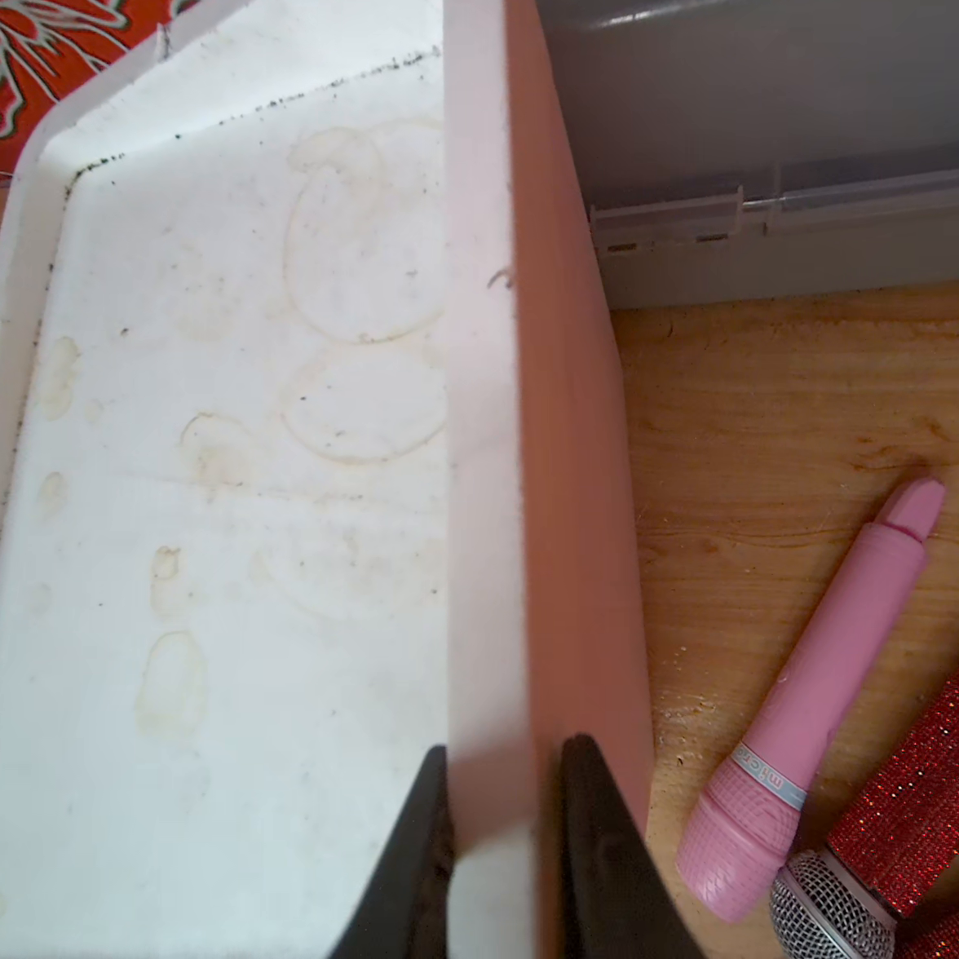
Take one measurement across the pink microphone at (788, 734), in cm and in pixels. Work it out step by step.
Physical size ≈ 23.1 cm
Endpoints: (706, 906), (911, 481)
Apparent size = √((911 - 706)² + (906 - 481)²) = 472 px
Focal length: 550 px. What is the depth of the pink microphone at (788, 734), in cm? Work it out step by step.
Depth = focal length · physical size / apparent size = 550 · 23.1 / 472 = 26.9 cm
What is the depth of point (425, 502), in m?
0.12
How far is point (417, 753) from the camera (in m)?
0.11
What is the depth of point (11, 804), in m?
0.14
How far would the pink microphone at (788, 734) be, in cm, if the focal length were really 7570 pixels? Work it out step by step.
Depth = focal length · physical size / apparent size = 7570 · 23.1 / 472 = 370.5 cm
